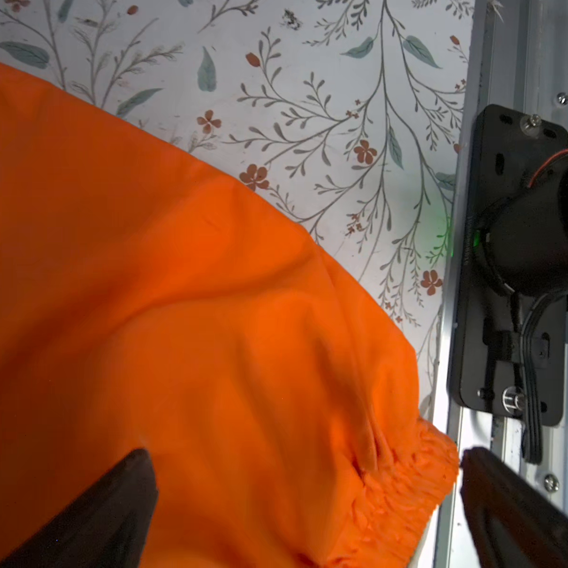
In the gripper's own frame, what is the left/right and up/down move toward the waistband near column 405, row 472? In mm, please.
Right: 49 millimeters and down: 58 millimeters.
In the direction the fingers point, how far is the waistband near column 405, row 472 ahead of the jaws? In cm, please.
3.6 centimeters.
